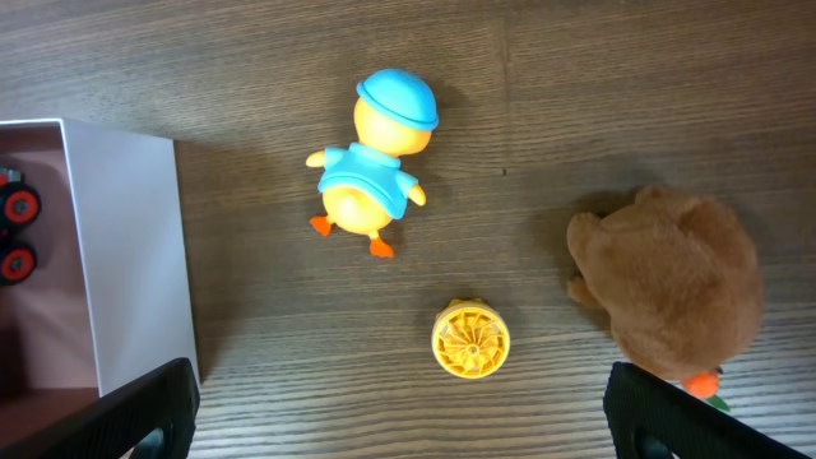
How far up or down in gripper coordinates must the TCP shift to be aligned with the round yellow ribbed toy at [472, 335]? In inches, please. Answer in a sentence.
The gripper's vertical error to the round yellow ribbed toy at [472, 335], expressed in its own frame, is 4.1 in down.
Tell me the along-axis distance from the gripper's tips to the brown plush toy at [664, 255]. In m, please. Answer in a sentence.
The along-axis distance from the fingertips to the brown plush toy at [664, 255] works out to 0.112 m.
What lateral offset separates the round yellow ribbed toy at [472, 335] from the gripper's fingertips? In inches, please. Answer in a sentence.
In the left-right direction, the round yellow ribbed toy at [472, 335] is displaced from the claw by 1.7 in to the right.
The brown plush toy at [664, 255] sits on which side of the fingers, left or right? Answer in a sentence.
With respect to the fingers, the brown plush toy at [664, 255] is located on the right.
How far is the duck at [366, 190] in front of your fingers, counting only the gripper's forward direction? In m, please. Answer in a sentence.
Moving straight along its axis, the tool tip reaches the level of the duck at [366, 190] after 0.160 m.
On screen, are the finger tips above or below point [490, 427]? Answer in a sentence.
In the picture, the finger tips are above point [490, 427].
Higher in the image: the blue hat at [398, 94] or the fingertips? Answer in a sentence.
The blue hat at [398, 94] is higher in the image.
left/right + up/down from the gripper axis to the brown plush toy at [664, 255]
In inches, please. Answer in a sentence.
The in-plane displacement from the gripper axis to the brown plush toy at [664, 255] amounts to 5.1 in to the right and 1.1 in down.
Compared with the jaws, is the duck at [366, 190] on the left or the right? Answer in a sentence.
Relative to the gripper, the duck at [366, 190] is on the left.
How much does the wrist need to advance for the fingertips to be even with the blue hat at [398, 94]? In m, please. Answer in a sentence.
The remaining forward travel before the fingers are even with the blue hat at [398, 94] is 0.179 m.
